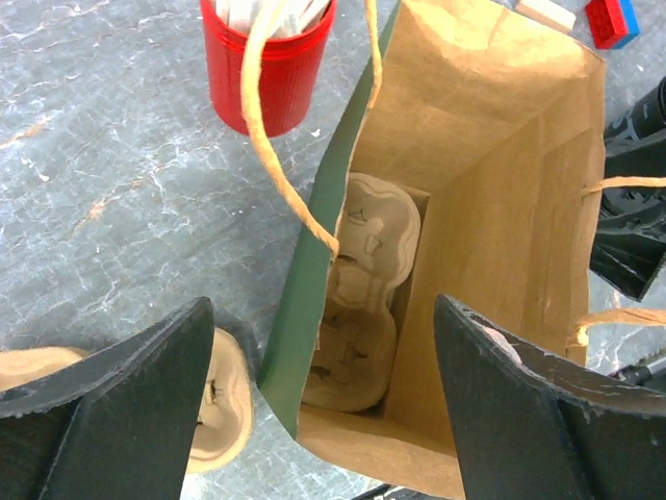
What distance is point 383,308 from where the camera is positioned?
0.412 meters

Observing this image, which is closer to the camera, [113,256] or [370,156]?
[370,156]

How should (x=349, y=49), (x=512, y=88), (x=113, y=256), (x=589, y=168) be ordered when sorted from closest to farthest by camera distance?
(x=589, y=168), (x=512, y=88), (x=113, y=256), (x=349, y=49)

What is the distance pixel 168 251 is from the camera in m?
0.425

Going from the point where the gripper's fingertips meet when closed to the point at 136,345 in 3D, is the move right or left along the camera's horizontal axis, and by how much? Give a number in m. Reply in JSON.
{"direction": "left", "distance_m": 0.041}

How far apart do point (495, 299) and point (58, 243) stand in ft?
1.240

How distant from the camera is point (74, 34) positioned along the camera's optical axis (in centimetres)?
45.3

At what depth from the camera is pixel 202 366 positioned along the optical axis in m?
0.134

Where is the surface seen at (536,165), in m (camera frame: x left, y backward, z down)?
(-0.119, -0.265, -0.050)

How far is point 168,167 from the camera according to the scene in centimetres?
44.3

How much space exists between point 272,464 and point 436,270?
0.748ft

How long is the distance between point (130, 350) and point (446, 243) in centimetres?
29.8

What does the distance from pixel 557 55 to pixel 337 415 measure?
274mm

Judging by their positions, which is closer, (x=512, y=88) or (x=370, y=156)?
(x=512, y=88)

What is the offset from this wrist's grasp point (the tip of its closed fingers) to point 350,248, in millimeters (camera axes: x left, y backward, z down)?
(-21, -303, -21)

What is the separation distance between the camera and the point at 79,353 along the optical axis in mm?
337

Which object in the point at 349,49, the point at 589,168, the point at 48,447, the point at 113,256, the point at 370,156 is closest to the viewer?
the point at 48,447

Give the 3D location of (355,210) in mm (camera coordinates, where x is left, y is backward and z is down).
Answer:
(-22, -453, -39)

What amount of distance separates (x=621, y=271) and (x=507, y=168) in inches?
4.32

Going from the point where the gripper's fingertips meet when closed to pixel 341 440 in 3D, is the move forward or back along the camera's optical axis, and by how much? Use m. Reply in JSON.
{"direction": "forward", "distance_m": 0.029}

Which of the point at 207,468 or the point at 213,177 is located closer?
the point at 207,468

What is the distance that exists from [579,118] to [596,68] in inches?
1.00

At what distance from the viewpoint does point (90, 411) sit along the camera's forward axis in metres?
0.071

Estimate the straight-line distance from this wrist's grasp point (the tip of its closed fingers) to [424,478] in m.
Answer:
0.085

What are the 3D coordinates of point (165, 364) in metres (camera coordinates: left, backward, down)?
(0.039, -0.103, 0.026)

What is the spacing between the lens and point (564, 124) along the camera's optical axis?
0.809ft

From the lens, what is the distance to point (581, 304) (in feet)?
0.644
